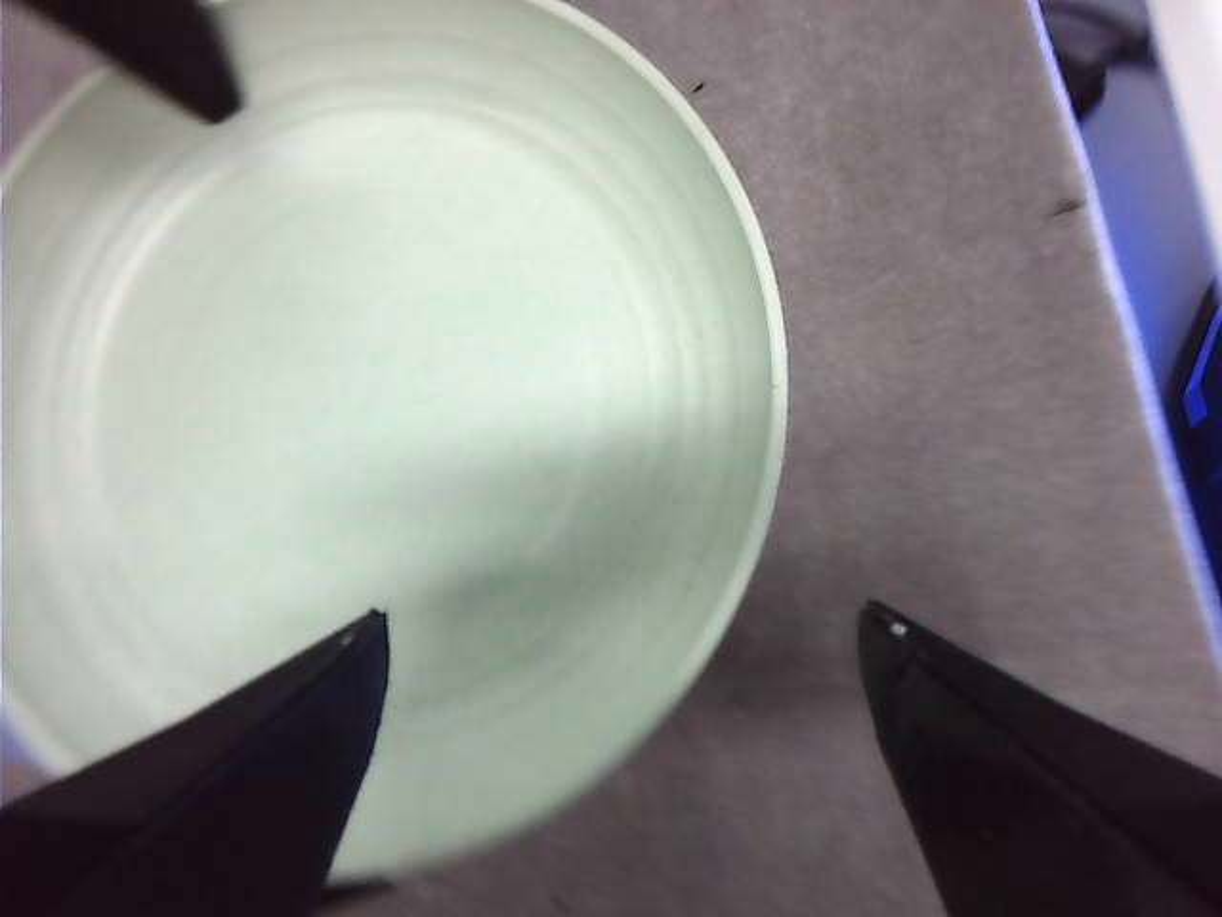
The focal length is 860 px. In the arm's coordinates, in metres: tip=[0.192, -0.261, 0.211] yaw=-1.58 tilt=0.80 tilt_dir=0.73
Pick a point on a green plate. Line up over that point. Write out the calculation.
Green plate: at (413, 342)
Spot straight below the gripper: (960, 634)
Error right in the picture ~ -0.088 m
Error up in the picture ~ 0.074 m
Picture right, in the arm's axes = (cos(yaw), sin(yaw)) = (cos(-1.58), sin(-1.58)) = (-0.009, -1.000)
Picture up, in the arm's axes = (-sin(yaw), cos(yaw)) = (1.000, -0.009)
Move = error right * picture right + error up * picture up = -0.088 * (-0.009, -1.000) + 0.074 * (1.000, -0.009) = (0.075, 0.087) m
New position = tip + move = (0.192, -0.261) + (0.075, 0.087) = (0.267, -0.174) m
Distance to move = sqrt(0.075**2 + 0.087**2) = 0.115 m
Already lined up (within 0.02 m)? 0.115 >= 0.02, so no
